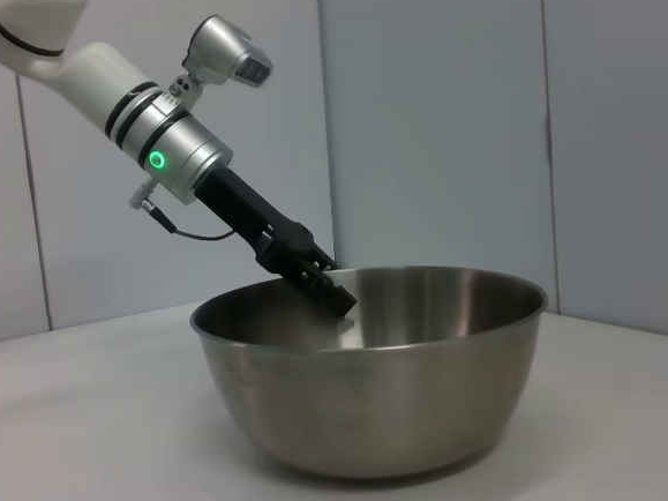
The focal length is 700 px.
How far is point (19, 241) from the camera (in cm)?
79.3
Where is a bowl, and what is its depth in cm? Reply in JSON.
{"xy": [375, 381], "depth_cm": 35.0}
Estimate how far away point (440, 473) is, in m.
0.399
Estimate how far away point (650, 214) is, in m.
0.611
